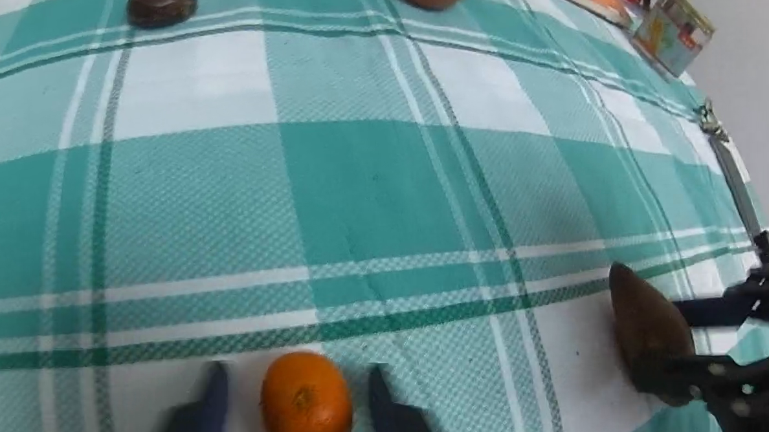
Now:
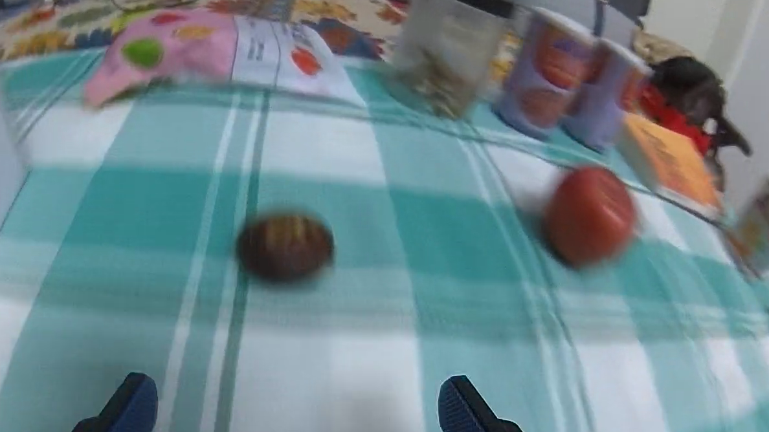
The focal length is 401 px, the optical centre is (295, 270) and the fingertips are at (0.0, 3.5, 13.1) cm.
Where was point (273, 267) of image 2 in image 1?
[150, 11]
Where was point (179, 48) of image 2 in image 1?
out of view
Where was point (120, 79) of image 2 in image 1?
out of view
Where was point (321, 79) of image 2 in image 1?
out of view
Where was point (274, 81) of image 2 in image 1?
out of view
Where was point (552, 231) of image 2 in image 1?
out of view
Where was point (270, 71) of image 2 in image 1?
out of view
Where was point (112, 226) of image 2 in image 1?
[39, 32]
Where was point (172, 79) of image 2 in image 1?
out of view
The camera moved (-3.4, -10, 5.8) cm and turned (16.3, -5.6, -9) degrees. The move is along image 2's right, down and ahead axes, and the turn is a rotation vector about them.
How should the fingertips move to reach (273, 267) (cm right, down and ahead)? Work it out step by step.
Same point in image 1: (150, 11)
Lens distortion: too large to triangulate
Depth by eye: about 17.2 cm
Right of the camera = (x - centre x) * depth / focal length = (273 - 295) * 17.2 / 401 = -0.9 cm
Down from the camera = (y - centre y) * depth / focal length = (267 - 270) * 17.2 / 401 = -0.1 cm
From the fingertips = (right, down, depth) - fingertips = (-0.9, -0.1, 17.2) - (0.0, 3.5, 13.1) = (-0.9, -3.6, 4.1) cm
If I closed now, would that point be between the fingertips? no
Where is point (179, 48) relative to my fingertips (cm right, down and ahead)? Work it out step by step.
Same point in image 1: out of view, so can't triangulate
Depth by eye: about 25.3 cm
Right of the camera: about -8.5 cm
Down from the camera: about -16.3 cm
From the fingertips = (right, down, depth) - fingertips = (-8.5, -16.3, 25.3) - (0.0, 3.5, 13.1) = (-8.5, -19.8, 12.2) cm
If I closed now, would that point be between the fingertips? no
